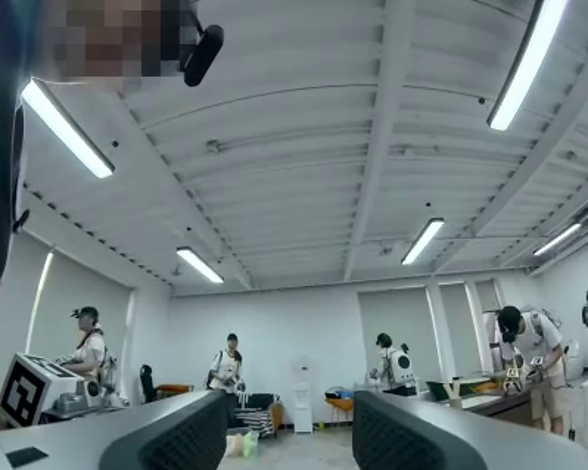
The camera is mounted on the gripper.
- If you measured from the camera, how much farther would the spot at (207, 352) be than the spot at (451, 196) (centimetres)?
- 124 centimetres more distance.
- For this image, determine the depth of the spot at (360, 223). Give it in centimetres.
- 263 centimetres.
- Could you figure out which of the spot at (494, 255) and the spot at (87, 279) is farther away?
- The spot at (494, 255), by depth.
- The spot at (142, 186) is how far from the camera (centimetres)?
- Depth: 208 centimetres.
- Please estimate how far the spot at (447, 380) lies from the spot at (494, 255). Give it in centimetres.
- Best guess: 279 centimetres.
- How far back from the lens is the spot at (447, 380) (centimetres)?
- Approximately 306 centimetres.
